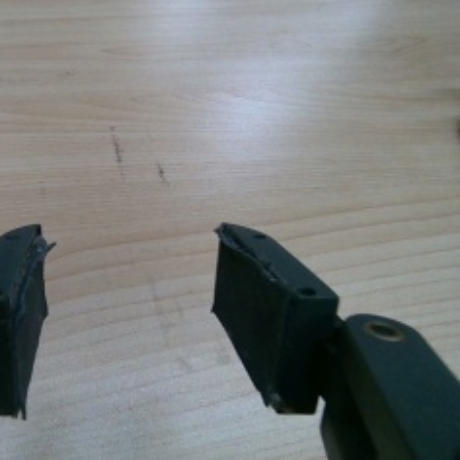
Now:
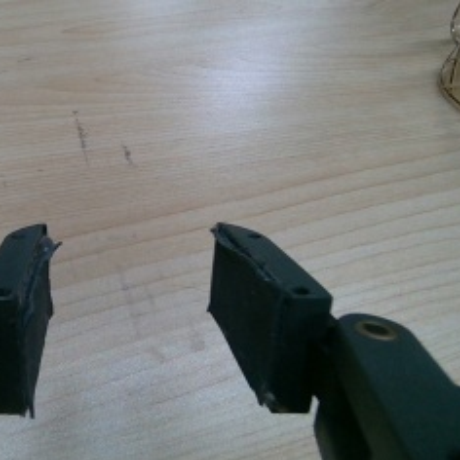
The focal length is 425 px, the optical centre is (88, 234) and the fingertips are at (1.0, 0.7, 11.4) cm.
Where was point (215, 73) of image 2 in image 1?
[246, 102]
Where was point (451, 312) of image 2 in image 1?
out of view
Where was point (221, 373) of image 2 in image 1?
[245, 387]
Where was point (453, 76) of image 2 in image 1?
out of view
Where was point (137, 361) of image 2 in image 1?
[165, 369]
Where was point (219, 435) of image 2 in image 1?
[242, 447]
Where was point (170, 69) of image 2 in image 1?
[204, 95]
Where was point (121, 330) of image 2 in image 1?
[151, 339]
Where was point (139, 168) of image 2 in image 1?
[172, 186]
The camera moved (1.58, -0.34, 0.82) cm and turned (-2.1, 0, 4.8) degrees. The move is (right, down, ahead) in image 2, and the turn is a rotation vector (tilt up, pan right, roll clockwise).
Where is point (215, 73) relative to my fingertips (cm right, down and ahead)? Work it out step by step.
Same point in image 1: (246, 102)
Lens distortion: small
Without the rotation = (246, 102) rotated by (2.1, 0, -4.8) degrees = (236, 72)
Shift in x = 236 - 215 = 21 px
Pixels from centre = 236 - 88 = 148 px
Depth = (focal length * move right - pixels from centre * move ahead) / shift = (425 * 1.58 - 148 * 0.82) / 21 = (671.5 - 121.36) / 21 = 550.14 / 21 = 26.2 cm
Right of the camera = (x - centre x) * depth / focal length = (215 - 88) * 26.2 / 425 = 7.8 cm
Down from the camera = (y - centre y) * depth / focal length = (73 - 234) * 26.2 / 425 = -9.9 cm
Offset = (right, down, depth) - fingertips = (7.8, -9.9, 26.2) - (1.0, 0.7, 11.4) = (6.8, -10.6, 14.8) cm
Between the fingers? no
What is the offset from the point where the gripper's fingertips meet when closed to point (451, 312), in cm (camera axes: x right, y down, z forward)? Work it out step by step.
Same point in image 1: out of view, so can't triangulate
Depth by eye ~ 16.8 cm
Right of the camera ~ 14.5 cm
Down from the camera ~ 3.1 cm
Offset = (right, down, depth) - fingertips = (14.5, 3.1, 16.8) - (1.0, 0.7, 11.4) = (13.5, 2.4, 5.4) cm
Between the fingers? no
